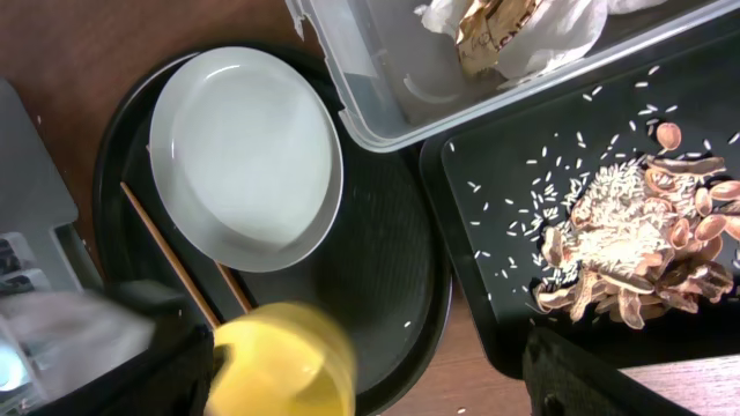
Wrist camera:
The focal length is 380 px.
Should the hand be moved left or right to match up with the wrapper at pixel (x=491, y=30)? Right!
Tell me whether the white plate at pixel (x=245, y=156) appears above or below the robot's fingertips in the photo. The white plate at pixel (x=245, y=156) appears above the robot's fingertips in the photo.
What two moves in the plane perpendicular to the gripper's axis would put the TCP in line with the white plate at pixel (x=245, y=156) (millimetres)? Move 108 millimetres to the left and 26 millimetres down.
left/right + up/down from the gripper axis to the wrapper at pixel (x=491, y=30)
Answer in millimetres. To center the wrapper at pixel (x=491, y=30) on the tool axis, the gripper moves 76 millimetres to the right and 75 millimetres up.
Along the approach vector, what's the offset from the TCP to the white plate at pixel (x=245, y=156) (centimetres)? About 24.6 centimetres along the axis.
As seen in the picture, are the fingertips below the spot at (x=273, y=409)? No.
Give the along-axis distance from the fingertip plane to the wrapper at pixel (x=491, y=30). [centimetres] Roughly 18.4 centimetres.
